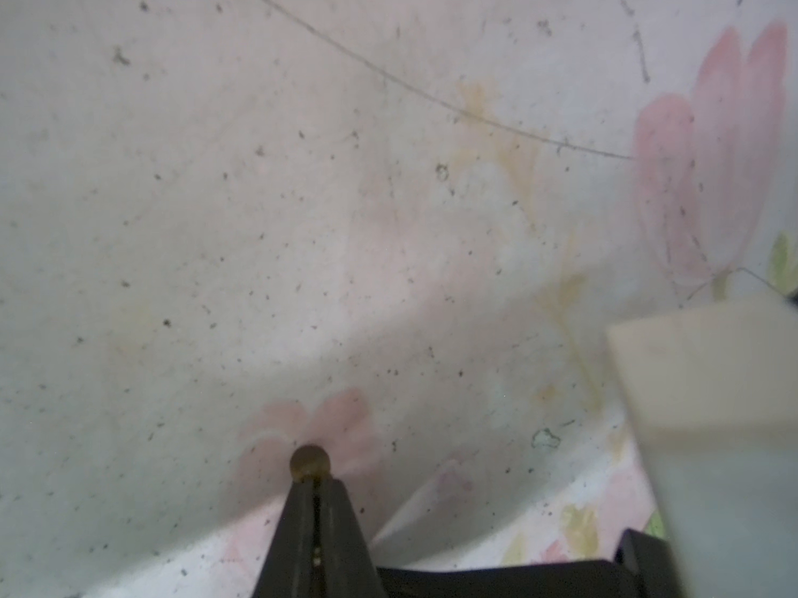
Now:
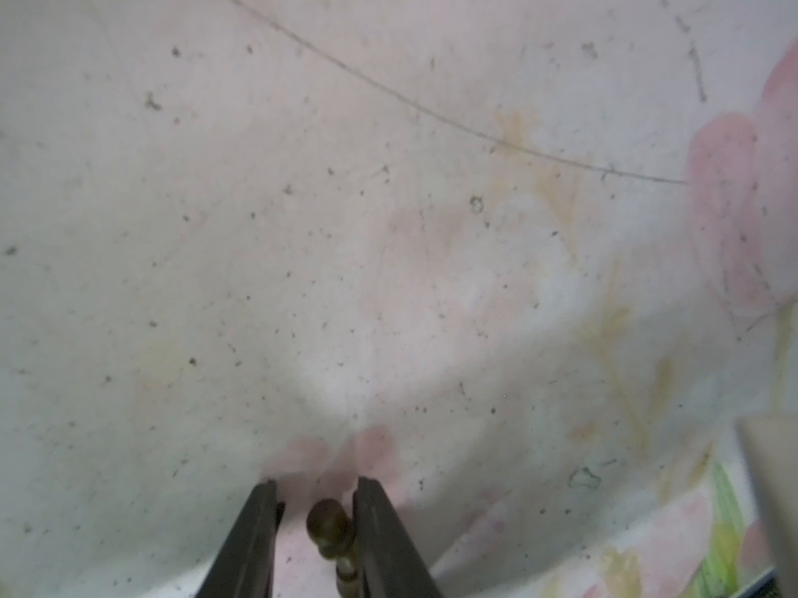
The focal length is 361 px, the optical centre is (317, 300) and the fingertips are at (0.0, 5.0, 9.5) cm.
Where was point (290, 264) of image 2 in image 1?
[263, 226]
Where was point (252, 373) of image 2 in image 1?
[228, 335]
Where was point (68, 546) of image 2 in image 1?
[41, 513]
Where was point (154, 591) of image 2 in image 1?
[131, 557]
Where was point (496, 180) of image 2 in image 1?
[460, 149]
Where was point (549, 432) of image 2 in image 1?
[512, 394]
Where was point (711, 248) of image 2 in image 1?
[655, 220]
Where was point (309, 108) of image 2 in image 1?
[279, 70]
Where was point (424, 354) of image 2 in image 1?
[395, 318]
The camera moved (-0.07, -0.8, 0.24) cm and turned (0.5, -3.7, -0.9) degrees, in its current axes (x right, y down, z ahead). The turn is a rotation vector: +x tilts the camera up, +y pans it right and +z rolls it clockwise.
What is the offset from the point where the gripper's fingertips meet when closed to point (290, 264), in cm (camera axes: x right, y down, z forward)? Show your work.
Match in image 1: (263, 226)
Lens distortion: small, but non-square pixels can throw off triangulation
Estimated depth ≈ 8.5 cm
Right of the camera = (x - centre x) * depth / focal length = (290 - 317) * 8.5 / 361 = -0.6 cm
Down from the camera = (y - centre y) * depth / focal length = (264 - 300) * 8.5 / 361 = -0.8 cm
From the fingertips = (right, down, depth) - fingertips = (-0.6, -0.8, 8.5) - (0.0, 5.0, 9.5) = (-0.6, -5.8, -1.0) cm
Between the fingers? no
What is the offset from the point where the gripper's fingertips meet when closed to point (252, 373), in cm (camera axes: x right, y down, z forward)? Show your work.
Match in image 1: (228, 335)
Lens distortion: small, but non-square pixels can throw off triangulation
Estimated depth ≈ 8.8 cm
Right of the camera = (x - centre x) * depth / focal length = (252 - 317) * 8.8 / 361 = -1.6 cm
Down from the camera = (y - centre y) * depth / focal length = (373 - 300) * 8.8 / 361 = 1.8 cm
From the fingertips = (right, down, depth) - fingertips = (-1.6, 1.8, 8.8) - (0.0, 5.0, 9.5) = (-1.6, -3.2, -0.7) cm
Between the fingers? no
